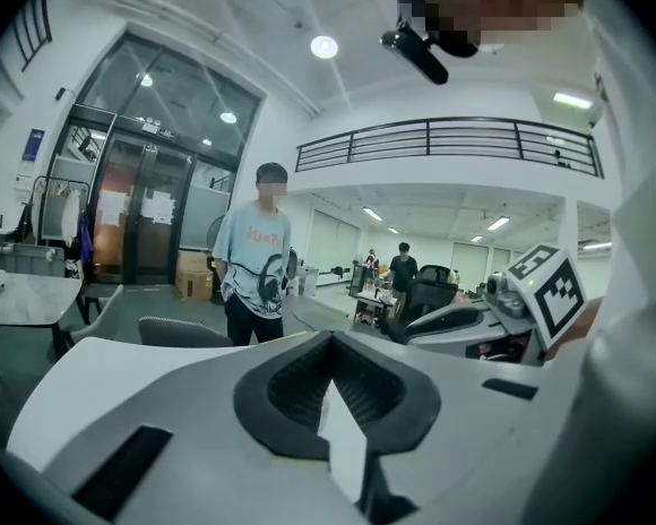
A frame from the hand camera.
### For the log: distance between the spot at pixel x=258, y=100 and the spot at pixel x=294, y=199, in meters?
2.42 m

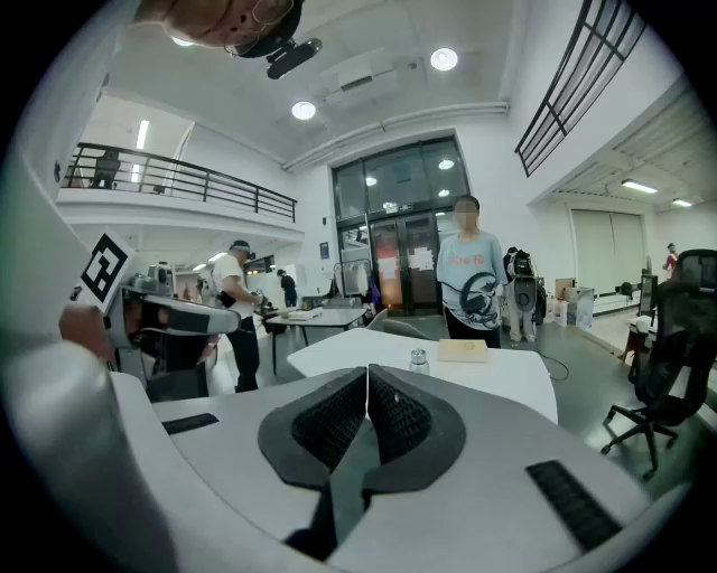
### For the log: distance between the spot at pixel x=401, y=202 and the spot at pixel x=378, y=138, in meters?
1.66 m

